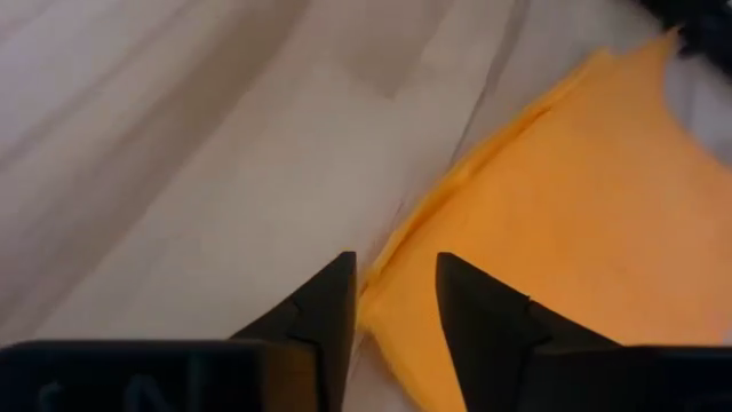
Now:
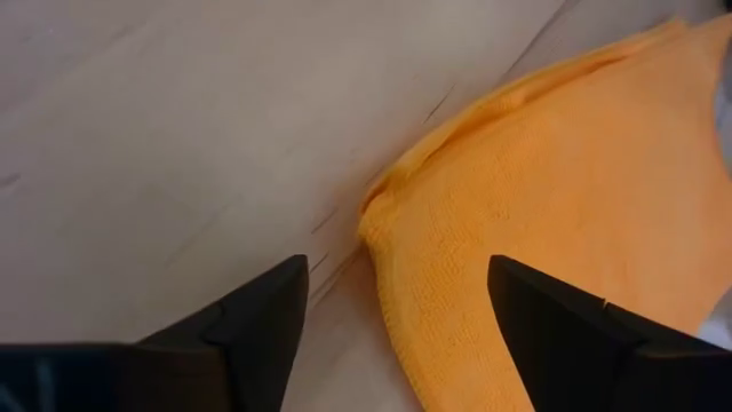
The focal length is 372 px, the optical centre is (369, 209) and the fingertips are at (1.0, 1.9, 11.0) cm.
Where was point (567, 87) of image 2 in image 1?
[511, 146]
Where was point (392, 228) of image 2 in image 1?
[380, 312]
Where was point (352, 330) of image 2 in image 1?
[381, 395]
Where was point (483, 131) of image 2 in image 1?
[441, 211]
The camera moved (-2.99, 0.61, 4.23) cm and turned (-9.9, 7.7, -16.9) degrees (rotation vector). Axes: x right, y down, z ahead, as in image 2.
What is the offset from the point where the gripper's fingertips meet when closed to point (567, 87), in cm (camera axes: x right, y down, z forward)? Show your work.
Match in image 1: (511, 146)
Lens distortion: small
Without the rotation = (511, 146) rotated by (9.9, -7.7, 16.9) degrees = (482, 120)
Shift in x = 482 − 567 = -85 px
Pixels from centre = 482 − 369 = 113 px
Depth = (focal length × move right − pixels from centre × move ahead) ÷ shift = (372 × (-2.99) − 113 × 4.23) ÷ (-85) = (-1112.28 − 477.99) ÷ (-85) = -1590.27 ÷ (-85) = 18.7 cm
Right of the camera ≈ 10.1 cm
Down from the camera ≈ -6.2 cm
Offset = (right, down, depth) − fingertips = (10.1, -6.2, 18.7) − (1.0, 1.9, 11.0) = (9.1, -8.1, 7.7) cm
Between the fingers? no
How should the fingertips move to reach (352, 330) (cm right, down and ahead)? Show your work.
Match in image 1: (381, 395)
Lens distortion: small
Without the rotation = (381, 395) rotated by (9.9, -7.7, 16.9) degrees = (290, 312)
Shift in x = 290 − 352 = -62 px
Pixels from centre = 290 − 369 = -79 px
Depth = (focal length × move right − pixels from centre × move ahead) ÷ shift = (372 × (-2.99) − (-79) × 4.23) ÷ (-62) = (-1112.28 − (-334.17)) ÷ (-62) = -778.11 ÷ (-62) = 12.6 cm
Right of the camera = (x − centre x) × depth ÷ focal length = (352 − 369) × 12.6 ÷ 372 = -0.6 cm
Down from the camera = (y − centre y) × depth ÷ focal length = (330 − 209) × 12.6 ÷ 372 = 4.1 cm
Offset = (right, down, depth) − fingertips = (-0.6, 4.1, 12.6) − (1.0, 1.9, 11.0) = (-1.6, 2.2, 1.6) cm
Between the fingers? no
